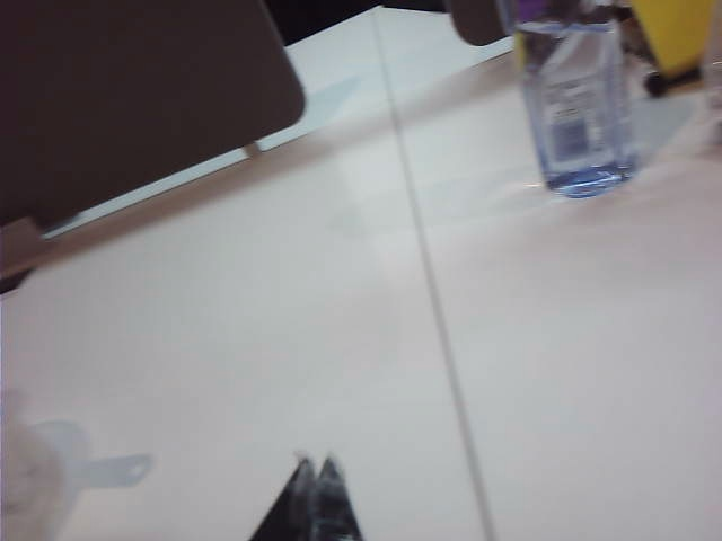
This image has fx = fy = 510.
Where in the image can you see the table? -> (429, 293)
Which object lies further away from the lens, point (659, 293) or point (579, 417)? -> point (659, 293)
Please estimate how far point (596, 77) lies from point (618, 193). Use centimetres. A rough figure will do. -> 8
